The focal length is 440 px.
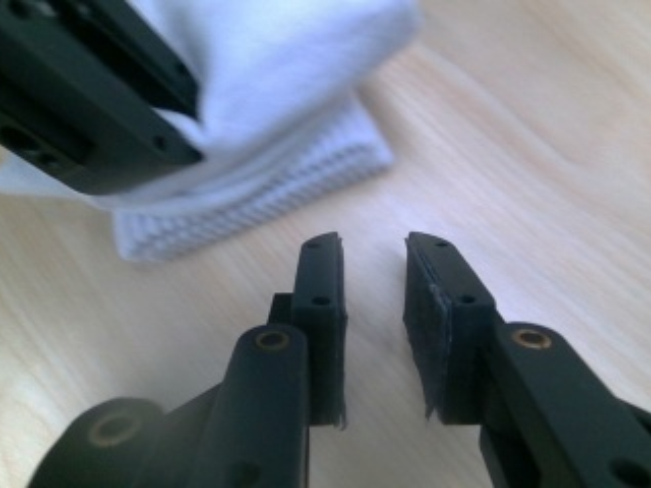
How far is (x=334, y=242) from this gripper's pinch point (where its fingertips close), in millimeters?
25

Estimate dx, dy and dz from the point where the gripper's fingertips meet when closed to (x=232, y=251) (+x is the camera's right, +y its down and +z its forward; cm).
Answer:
(-3.7, -0.4, 1.3)

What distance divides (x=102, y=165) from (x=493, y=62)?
111mm

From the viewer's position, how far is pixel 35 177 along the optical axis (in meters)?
0.098

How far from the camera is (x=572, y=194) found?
11.8cm

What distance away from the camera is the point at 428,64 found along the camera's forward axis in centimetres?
13.2

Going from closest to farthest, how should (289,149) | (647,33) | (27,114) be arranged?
(27,114) → (289,149) → (647,33)

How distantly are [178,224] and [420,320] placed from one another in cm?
6.8

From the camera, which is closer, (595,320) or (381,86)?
(595,320)

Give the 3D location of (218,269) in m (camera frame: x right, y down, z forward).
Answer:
(-0.030, 0.007, 0.125)

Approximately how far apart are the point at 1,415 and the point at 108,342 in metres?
0.035

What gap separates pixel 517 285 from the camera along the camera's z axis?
0.114m

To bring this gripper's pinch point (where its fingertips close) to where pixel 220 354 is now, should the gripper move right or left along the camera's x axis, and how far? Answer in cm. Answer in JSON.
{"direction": "left", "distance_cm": 3.9}

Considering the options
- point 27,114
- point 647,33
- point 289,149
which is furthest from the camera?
point 647,33

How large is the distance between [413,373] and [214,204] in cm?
6.5

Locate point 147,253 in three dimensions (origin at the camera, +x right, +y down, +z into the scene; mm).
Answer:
(-48, 2, 120)

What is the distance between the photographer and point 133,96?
7.6cm

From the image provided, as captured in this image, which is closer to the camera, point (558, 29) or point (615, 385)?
point (615, 385)

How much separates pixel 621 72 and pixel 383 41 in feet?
0.265

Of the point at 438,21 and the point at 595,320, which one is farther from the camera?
the point at 438,21

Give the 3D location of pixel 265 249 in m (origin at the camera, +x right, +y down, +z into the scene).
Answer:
(-0.017, 0.001, 0.124)

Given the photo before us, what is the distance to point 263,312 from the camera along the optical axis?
0.120 metres

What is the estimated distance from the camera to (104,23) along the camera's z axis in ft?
0.252

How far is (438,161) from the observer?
125 mm

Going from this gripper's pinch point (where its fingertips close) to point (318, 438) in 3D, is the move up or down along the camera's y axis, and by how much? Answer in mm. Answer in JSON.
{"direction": "down", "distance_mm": 42}

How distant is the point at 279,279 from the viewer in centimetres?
12.2

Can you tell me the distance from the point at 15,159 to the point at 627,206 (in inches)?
5.95
